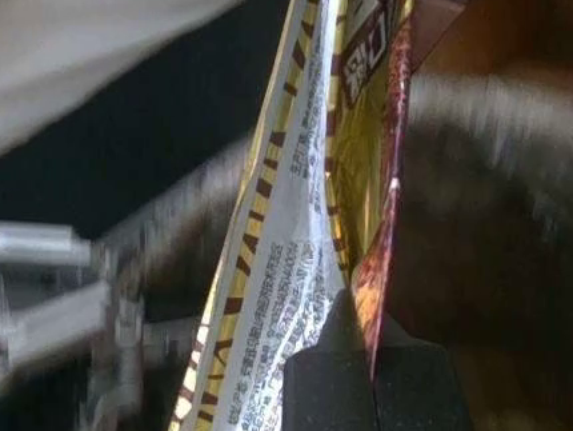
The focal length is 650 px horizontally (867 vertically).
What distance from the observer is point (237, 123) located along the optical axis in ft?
2.492

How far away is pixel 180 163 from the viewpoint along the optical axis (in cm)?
74.5

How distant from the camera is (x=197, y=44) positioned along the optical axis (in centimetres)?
69.8

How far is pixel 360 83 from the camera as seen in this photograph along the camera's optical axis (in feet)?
0.523

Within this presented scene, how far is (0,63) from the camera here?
1.948ft

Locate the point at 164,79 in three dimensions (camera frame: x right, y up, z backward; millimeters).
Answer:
(-125, 103, -691)

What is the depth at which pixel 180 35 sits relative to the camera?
26.78 inches

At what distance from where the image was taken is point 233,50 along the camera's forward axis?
0.722 meters

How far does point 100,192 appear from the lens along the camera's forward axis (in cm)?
70.1

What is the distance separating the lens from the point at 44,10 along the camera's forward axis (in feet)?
1.980
